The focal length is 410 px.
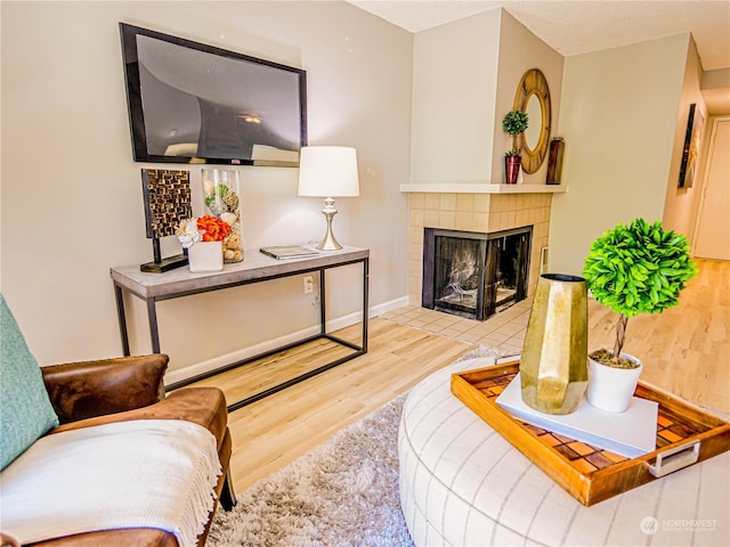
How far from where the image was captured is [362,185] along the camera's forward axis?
312 cm

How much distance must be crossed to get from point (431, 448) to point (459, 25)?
3.14 metres

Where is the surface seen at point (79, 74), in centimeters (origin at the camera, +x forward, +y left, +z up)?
(174, 121, 84)

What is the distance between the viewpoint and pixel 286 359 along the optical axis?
2.60 m

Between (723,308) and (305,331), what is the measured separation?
373cm

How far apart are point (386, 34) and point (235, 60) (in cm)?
140

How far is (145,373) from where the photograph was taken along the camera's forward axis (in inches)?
49.9

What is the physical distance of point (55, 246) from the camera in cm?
176

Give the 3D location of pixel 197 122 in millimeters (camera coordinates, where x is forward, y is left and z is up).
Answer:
(2107, 856, 774)

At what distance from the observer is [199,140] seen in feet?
6.98

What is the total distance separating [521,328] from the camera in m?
3.18

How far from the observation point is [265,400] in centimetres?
212

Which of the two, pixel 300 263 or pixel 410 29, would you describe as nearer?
pixel 300 263

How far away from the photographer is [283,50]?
2449 millimetres

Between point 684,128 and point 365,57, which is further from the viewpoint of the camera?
point 684,128

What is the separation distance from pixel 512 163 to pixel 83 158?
2783mm

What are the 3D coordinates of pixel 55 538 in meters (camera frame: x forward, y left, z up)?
(0.74, 0.55, -0.47)

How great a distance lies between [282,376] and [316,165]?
4.01 ft

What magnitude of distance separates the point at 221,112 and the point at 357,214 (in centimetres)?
124

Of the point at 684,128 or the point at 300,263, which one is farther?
the point at 684,128

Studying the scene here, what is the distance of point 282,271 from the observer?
2100 millimetres

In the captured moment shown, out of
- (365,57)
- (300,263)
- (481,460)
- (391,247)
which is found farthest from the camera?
(391,247)

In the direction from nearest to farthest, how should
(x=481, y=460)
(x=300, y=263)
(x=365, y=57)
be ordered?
(x=481, y=460) → (x=300, y=263) → (x=365, y=57)
